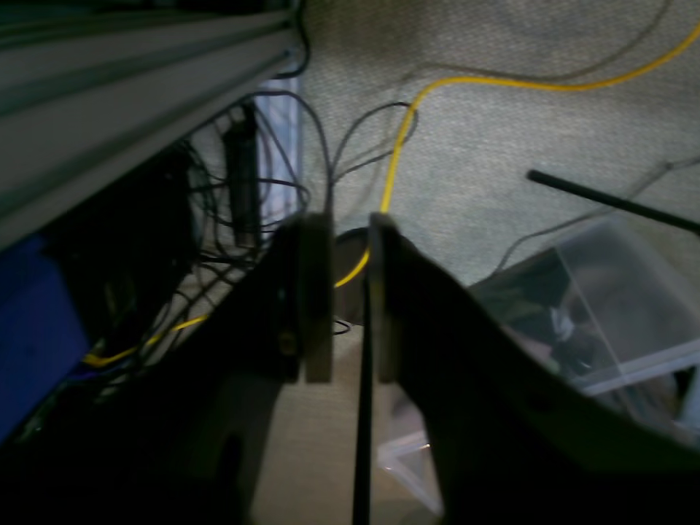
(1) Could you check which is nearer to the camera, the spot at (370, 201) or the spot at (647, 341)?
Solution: The spot at (647, 341).
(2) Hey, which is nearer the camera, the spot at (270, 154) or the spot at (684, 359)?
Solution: It looks like the spot at (684, 359) is nearer.
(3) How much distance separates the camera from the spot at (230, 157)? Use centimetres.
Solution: Approximately 58.9 cm.
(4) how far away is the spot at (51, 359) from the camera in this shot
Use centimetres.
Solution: Maybe 14.1 cm.
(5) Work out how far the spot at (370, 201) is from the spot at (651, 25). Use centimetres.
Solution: roughly 43.5 cm
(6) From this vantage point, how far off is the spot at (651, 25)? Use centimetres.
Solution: It's about 50.5 cm away.
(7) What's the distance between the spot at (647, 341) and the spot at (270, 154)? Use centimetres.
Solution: About 55.1 cm apart.
